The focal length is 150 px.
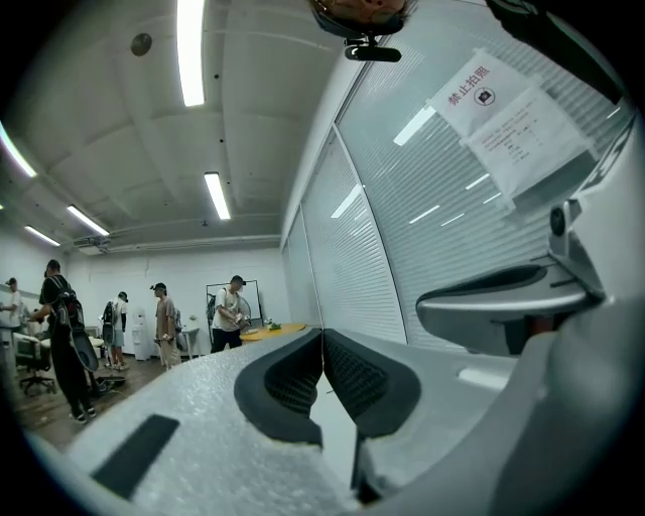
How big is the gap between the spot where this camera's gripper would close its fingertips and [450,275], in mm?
549

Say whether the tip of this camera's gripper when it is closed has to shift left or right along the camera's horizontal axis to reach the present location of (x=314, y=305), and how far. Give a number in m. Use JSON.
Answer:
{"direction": "left", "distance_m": 0.104}

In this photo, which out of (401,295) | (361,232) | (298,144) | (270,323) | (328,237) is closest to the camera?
(401,295)

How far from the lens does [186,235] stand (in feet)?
9.81

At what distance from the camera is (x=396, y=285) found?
675 millimetres

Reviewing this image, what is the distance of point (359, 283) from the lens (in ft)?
3.08

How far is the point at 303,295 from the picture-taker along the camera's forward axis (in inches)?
85.62

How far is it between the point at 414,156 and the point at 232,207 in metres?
4.09

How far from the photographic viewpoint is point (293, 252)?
2.54m

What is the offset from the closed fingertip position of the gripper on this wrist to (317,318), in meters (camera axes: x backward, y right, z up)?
(-1.599, -0.067, -0.713)

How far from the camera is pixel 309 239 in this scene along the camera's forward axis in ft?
5.72

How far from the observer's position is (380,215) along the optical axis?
73.1cm

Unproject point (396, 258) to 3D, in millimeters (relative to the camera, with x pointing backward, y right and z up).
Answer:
(-666, 341, -21)

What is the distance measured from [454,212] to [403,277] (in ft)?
1.13

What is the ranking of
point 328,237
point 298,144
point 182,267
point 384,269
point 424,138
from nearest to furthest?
point 424,138 → point 384,269 → point 328,237 → point 298,144 → point 182,267

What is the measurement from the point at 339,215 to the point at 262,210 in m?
3.21

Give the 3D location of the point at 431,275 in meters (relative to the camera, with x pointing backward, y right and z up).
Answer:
(-0.510, 0.418, -0.083)

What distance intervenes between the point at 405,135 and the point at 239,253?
4021 mm

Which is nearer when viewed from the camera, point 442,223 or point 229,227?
point 442,223

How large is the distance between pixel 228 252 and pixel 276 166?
241.0 centimetres

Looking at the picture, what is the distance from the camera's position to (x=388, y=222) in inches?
27.07

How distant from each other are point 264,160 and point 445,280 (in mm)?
3087

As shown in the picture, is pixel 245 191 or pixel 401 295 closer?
pixel 401 295

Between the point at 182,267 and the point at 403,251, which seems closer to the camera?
the point at 403,251

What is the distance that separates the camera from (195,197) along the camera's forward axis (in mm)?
2751

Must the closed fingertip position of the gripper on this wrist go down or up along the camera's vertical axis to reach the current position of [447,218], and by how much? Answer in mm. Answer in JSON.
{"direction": "up", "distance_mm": 177}

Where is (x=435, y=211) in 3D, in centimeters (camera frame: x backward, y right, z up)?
(-46.8, 41.0, 15.6)
